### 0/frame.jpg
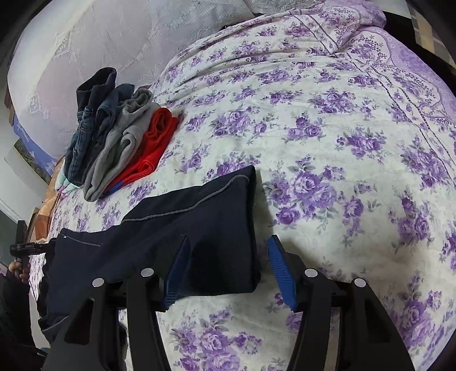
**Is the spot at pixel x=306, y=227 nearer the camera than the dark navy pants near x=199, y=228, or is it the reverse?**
spot at pixel x=306, y=227

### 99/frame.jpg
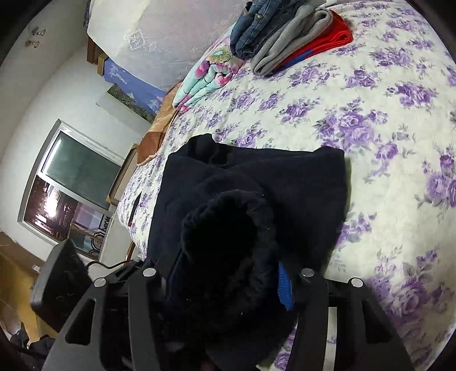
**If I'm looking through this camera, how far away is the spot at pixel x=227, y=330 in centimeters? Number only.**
10.6

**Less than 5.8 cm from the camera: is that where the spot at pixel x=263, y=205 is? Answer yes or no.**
No.

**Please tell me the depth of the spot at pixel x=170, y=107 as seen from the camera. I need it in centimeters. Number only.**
83.0

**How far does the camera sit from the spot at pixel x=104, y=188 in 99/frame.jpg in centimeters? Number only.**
152.6

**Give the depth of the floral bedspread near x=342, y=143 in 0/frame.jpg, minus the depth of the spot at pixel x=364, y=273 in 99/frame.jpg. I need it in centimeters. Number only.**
7.1

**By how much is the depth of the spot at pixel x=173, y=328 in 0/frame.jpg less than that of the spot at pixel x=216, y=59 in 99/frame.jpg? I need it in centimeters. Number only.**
30.3

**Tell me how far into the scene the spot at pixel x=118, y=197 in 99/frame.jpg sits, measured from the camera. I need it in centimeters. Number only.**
147.2

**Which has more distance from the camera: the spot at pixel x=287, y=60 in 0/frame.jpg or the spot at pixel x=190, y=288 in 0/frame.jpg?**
spot at pixel x=287, y=60 in 0/frame.jpg

